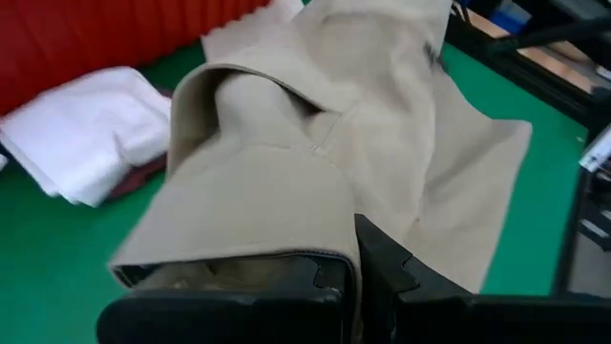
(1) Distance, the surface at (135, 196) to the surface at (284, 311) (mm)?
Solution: 319
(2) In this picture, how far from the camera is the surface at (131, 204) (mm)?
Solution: 300
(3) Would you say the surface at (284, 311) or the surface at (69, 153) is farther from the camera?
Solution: surface at (69, 153)
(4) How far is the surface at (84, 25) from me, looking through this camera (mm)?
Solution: 294
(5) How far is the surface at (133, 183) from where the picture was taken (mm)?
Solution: 300
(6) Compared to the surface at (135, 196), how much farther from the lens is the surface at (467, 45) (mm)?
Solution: 281
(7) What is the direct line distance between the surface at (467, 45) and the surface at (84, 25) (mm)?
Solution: 605
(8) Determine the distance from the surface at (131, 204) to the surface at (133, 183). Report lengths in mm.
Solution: 21
